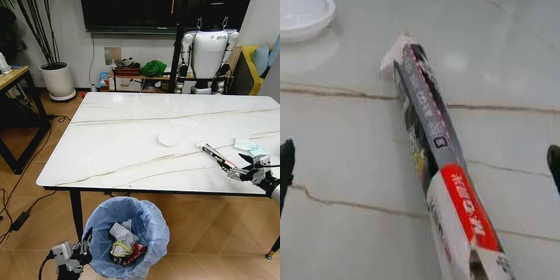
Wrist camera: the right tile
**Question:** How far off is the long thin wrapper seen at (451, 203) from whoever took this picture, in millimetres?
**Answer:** It's about 139 millimetres away.

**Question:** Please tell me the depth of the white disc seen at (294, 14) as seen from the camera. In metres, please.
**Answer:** Around 0.36 metres.

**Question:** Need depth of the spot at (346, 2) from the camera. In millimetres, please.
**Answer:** I'd estimate 403 millimetres.

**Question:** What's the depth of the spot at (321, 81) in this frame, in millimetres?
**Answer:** Approximately 266 millimetres.

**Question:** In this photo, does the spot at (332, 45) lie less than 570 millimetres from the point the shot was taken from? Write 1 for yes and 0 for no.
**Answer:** 1

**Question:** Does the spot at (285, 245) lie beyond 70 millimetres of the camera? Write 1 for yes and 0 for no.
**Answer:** 1

